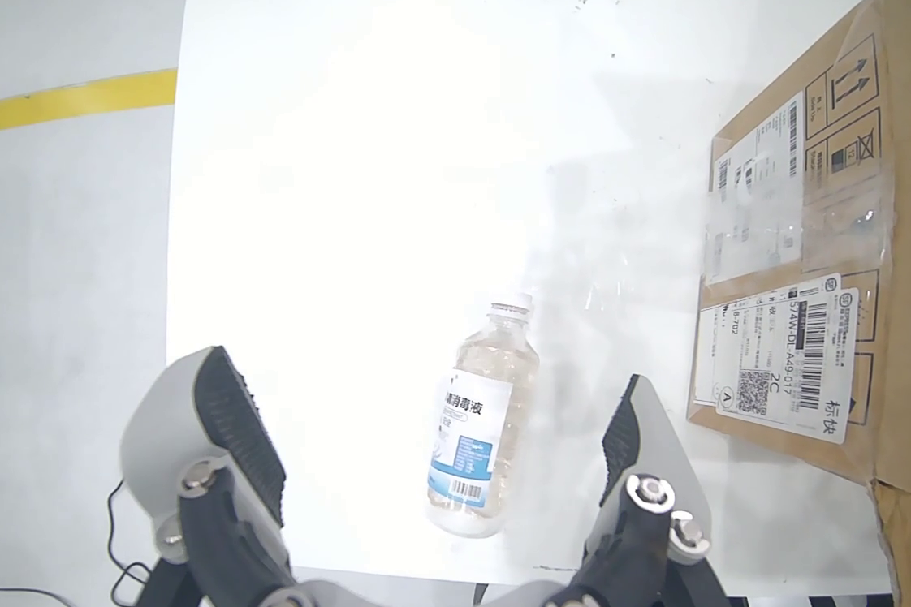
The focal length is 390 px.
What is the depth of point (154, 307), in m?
1.003
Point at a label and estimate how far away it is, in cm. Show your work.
Location: (471, 423)
Opposite edges: (453, 500), (482, 376)
Size in the image = sqrt((482 - 453)^2 + (500 - 376)^2) = 127 px
Physical size ≈ 8.8 cm
Depth = focal length * physical size / size in the image = 390 * 8.8 / 127 = 27.0 cm
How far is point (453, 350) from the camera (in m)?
0.338
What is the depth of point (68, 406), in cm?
102.6
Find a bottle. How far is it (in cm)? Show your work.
Location: (490, 393)
Opposite edges: (444, 403), (524, 422)
Size in the image = sqrt((524 - 444)^2 + (422 - 403)^2) = 82 px
Physical size ≈ 5.9 cm
Depth = focal length * physical size / size in the image = 390 * 5.9 / 82 = 28.1 cm
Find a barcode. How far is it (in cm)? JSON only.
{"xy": [810, 381], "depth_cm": 19.0}
